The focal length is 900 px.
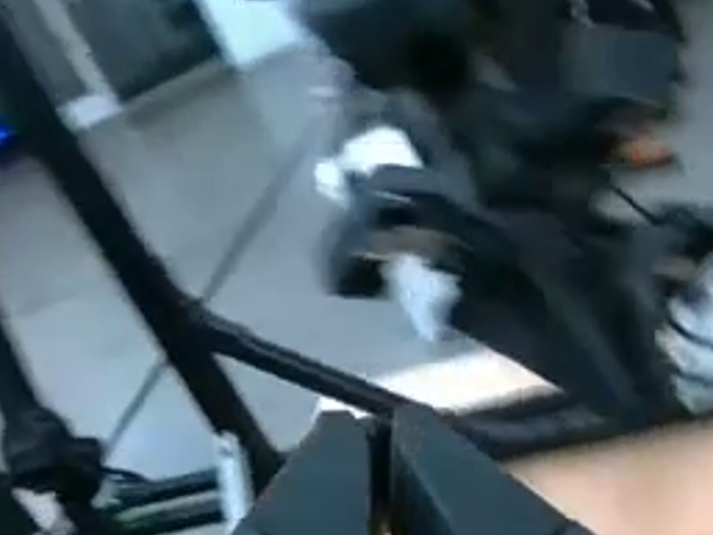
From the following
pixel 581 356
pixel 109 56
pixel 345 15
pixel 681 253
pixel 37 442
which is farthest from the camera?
pixel 109 56

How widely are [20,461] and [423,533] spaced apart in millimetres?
916

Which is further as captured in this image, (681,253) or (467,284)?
(681,253)

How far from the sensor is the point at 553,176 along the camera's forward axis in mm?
360

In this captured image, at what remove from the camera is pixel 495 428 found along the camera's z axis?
81.7 cm

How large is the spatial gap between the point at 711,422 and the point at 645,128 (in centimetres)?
47.1

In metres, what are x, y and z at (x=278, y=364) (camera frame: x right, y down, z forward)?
(-0.072, 0.088, 0.804)

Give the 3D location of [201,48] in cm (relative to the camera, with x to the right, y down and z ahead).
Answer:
(-103.8, -144.3, 587.4)

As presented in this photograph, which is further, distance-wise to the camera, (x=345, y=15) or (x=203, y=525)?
(x=203, y=525)

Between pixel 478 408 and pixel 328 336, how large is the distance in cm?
218.1

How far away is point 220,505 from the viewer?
0.925 metres

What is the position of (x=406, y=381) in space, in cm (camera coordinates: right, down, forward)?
(5.2, 12.6, 99.4)

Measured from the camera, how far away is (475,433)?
818mm

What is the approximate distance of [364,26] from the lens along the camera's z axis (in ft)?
1.174

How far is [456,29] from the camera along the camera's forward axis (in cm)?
36.6

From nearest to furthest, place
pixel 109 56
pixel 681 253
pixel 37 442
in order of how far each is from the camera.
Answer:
pixel 681 253, pixel 37 442, pixel 109 56

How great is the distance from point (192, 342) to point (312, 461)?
28.85 inches

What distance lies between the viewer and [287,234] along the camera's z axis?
4042 millimetres

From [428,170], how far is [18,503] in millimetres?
2683

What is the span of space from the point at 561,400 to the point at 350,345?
210.2cm

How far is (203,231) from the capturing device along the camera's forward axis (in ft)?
14.508

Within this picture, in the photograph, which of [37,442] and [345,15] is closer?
[345,15]

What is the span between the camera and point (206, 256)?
4.119m
